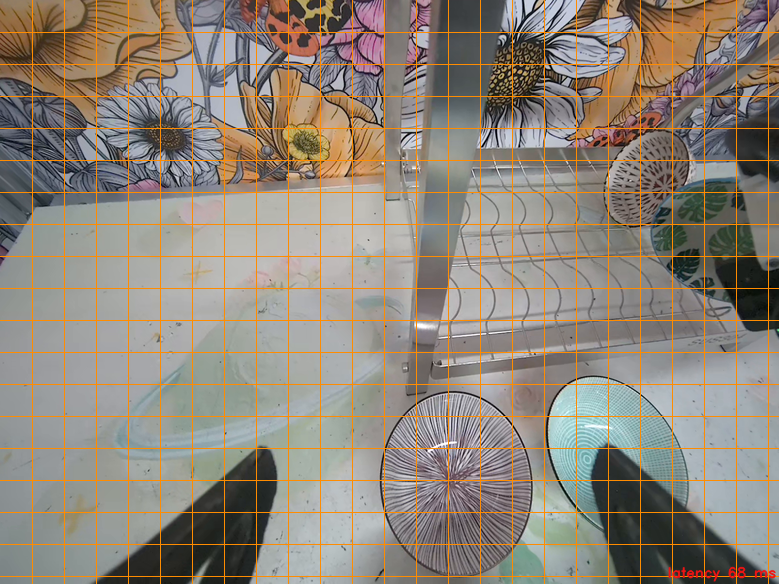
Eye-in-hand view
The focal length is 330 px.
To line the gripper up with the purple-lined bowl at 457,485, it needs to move 2.0 cm right.
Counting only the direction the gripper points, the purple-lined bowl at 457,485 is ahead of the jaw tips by 11.9 cm.
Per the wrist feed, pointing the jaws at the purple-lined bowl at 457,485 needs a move down.
